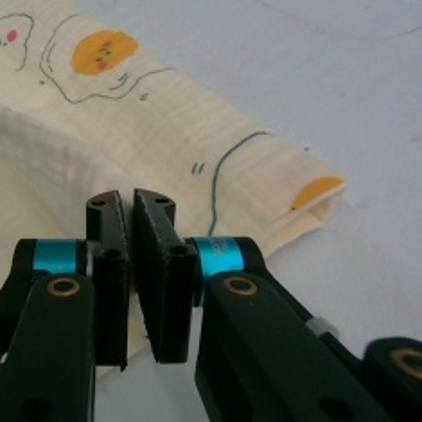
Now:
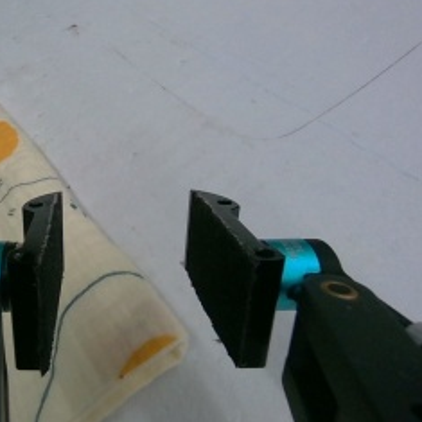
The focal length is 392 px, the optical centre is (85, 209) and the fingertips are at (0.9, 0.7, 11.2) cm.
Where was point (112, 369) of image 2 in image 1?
[282, 203]
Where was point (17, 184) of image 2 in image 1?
[145, 73]
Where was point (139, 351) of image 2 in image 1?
[309, 186]
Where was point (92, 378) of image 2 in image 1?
[261, 211]
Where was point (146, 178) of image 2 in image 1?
[261, 78]
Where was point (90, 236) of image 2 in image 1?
[223, 108]
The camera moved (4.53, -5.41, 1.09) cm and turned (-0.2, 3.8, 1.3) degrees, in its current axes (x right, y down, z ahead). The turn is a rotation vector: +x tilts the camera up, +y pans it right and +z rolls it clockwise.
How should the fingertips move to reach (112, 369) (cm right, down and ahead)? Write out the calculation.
In image 1: (282, 203)
Lens distortion: small
Corrected for the turn = (282, 203) rotated by (0.2, -3.8, -1.3) degrees = (250, 198)
Disparity in y = 198 - 369 = -171 px
Pixels from centre = 198 - 209 = -11 px
Depth = (focal length × move down - pixels from centre × move ahead) / disparity = (392 × (-5.41) - (-11) × 1.09) / (-171) = (-2120.72 - (-11.99)) / (-171) = -2108.73 / (-171) = 12.3 cm
Right of the camera = (x - centre x) × depth / focal length = (112 - 85) × 12.3 / 392 = 0.8 cm
Down from the camera = (y - centre y) × depth / focal length = (369 - 209) × 12.3 / 392 = 5.0 cm
Offset = (right, down, depth) - fingertips = (0.8, 5.0, 12.3) - (0.9, 0.7, 11.2) = (-0.1, 4.3, 1.1) cm
Would closing now pinch that exact spot? no
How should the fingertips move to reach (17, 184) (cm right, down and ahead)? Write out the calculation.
In image 1: (145, 73)
Lens distortion: small
Corrected for the turn = (145, 73) rotated by (0.2, -3.8, -1.3) degrees = (116, 71)
Disparity in y = 71 - 184 = -113 px
Pixels from centre = 71 - 209 = -138 px
Depth = (focal length × move down - pixels from centre × move ahead) / disparity = (392 × (-5.41) - (-138) × 1.09) / (-113) = (-2120.72 - (-150.42)) / (-113) = -1970.3 / (-113) = 17.4 cm
Right of the camera = (x - centre x) × depth / focal length = (17 - 85) × 17.4 / 392 = -3.0 cm
Down from the camera = (y - centre y) × depth / focal length = (184 - 209) × 17.4 / 392 = -1.1 cm
Offset = (right, down, depth) - fingertips = (-3.0, -1.1, 17.4) - (0.9, 0.7, 11.2) = (-3.9, -1.8, 6.2) cm
Would closing now pinch that exact spot? no
